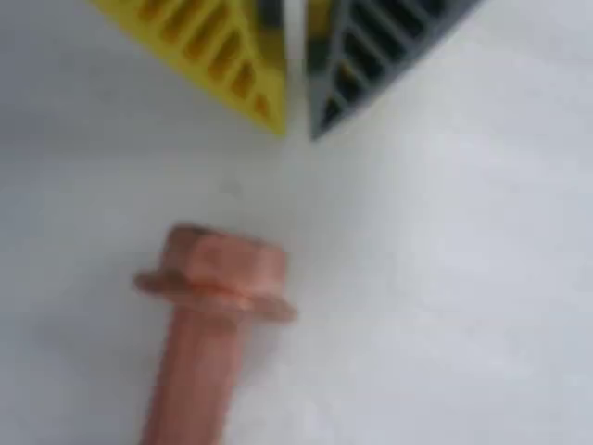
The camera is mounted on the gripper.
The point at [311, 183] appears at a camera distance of 14 centimetres.
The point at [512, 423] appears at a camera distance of 14 centimetres.
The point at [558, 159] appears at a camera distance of 14 centimetres.
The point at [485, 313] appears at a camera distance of 14 centimetres.
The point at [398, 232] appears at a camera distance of 14 centimetres.
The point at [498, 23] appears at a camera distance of 14 centimetres.
